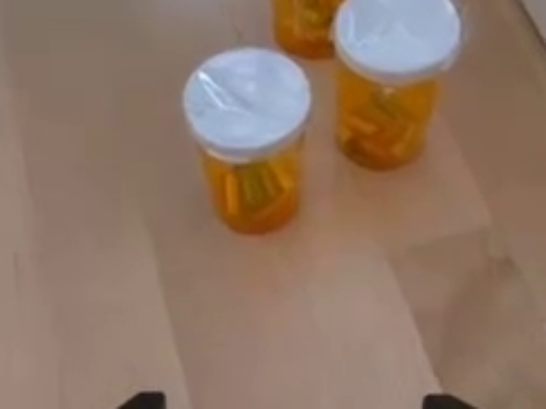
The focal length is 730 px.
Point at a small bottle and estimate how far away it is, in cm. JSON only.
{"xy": [246, 91], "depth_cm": 25.5}
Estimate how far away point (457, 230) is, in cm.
29.9
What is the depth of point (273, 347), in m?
0.28
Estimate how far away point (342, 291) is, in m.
0.29
